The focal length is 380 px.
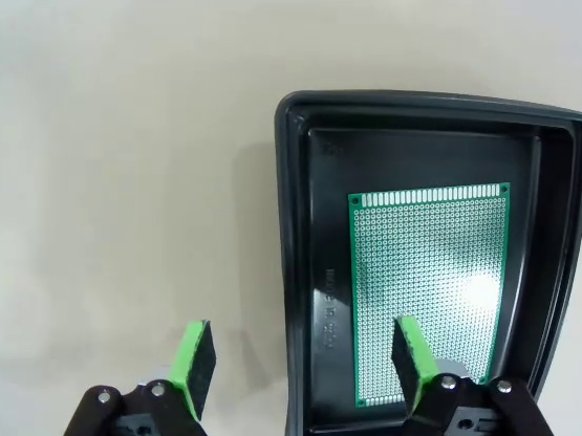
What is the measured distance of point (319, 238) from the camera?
0.167 metres

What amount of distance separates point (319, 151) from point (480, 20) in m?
0.099

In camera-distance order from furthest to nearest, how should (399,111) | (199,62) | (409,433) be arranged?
(199,62) > (399,111) > (409,433)

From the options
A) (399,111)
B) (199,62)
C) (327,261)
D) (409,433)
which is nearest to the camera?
(409,433)

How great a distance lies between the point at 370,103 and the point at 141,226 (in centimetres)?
11.6

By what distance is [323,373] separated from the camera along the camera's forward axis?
184mm

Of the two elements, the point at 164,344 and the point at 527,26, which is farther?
the point at 164,344

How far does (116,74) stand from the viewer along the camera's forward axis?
0.150 metres

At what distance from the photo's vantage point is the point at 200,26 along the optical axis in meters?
0.145

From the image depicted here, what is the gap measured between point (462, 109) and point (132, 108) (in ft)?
0.453

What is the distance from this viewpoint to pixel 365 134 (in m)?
0.155

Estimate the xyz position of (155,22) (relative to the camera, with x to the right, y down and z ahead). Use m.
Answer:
(-0.060, -0.086, 0.144)

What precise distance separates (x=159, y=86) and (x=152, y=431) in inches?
5.28

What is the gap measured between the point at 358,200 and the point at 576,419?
0.871ft

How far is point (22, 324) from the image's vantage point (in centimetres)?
18.5

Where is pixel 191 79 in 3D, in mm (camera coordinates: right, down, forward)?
(-43, -59, 151)

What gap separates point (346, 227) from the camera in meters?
0.166

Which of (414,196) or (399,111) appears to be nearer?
(399,111)

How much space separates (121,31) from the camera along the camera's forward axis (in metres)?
0.145

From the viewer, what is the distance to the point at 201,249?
17.1 centimetres

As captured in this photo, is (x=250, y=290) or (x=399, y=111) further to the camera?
(x=250, y=290)

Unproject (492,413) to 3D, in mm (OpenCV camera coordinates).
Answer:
(56, 55, 86)

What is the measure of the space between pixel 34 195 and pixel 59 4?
9.8cm
